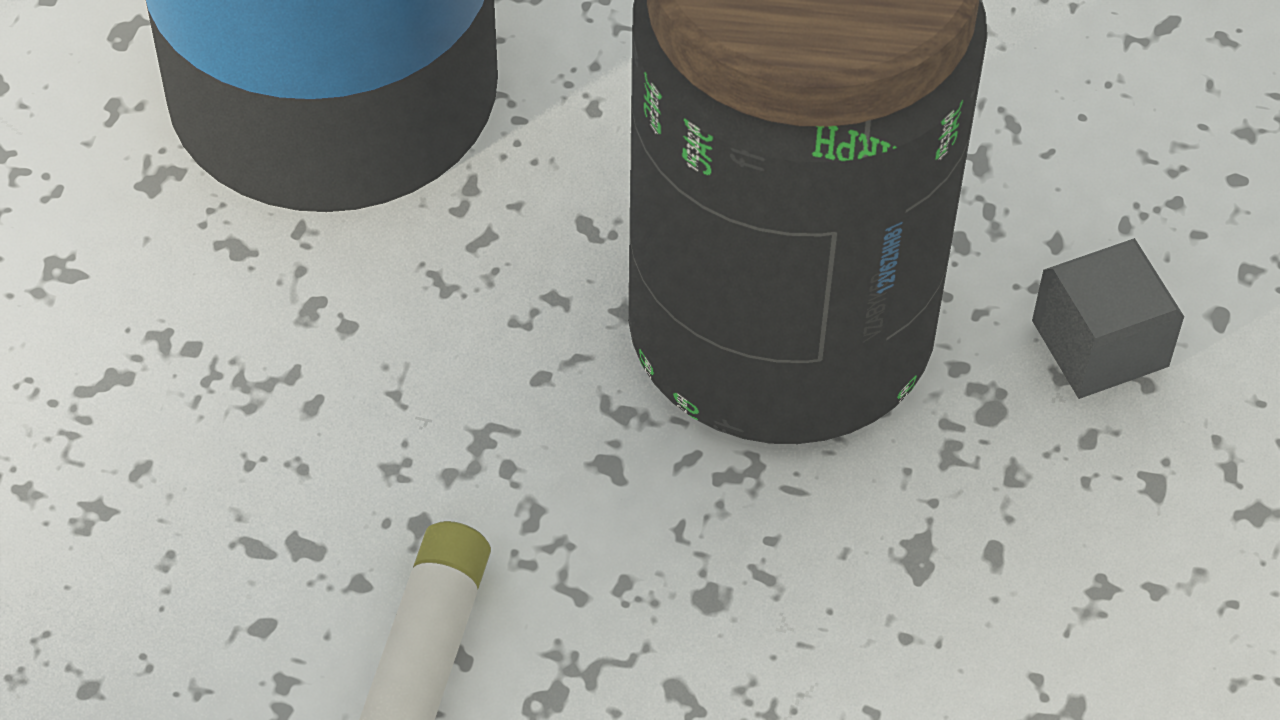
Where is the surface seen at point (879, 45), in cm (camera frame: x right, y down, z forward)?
(4.2, -5.5, 49.9)

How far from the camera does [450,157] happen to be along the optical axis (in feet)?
2.078

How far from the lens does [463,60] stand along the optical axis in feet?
2.012

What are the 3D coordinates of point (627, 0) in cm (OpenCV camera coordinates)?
(-0.3, -8.4, 66.4)

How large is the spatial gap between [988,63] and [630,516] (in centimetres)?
14.7

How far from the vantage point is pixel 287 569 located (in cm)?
57.9

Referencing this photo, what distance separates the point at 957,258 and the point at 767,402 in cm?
7.1

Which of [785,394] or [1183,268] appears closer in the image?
[785,394]

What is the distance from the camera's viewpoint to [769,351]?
562 mm

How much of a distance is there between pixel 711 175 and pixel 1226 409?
145 mm

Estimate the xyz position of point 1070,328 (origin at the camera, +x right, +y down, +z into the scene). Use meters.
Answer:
(0.090, -0.007, 0.594)

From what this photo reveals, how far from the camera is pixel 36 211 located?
2.062ft

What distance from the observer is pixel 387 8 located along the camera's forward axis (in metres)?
0.579

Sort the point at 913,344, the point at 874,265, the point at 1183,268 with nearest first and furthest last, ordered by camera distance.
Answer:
the point at 874,265 → the point at 913,344 → the point at 1183,268

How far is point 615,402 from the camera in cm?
60.2

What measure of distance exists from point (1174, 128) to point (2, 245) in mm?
264

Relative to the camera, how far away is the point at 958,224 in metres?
0.629

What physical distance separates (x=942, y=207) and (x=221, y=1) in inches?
6.00

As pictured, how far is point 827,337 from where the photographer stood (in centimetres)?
55.8

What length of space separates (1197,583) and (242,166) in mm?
224

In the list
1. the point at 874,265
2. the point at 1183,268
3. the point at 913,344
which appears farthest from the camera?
the point at 1183,268

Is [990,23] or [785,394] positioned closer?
[785,394]
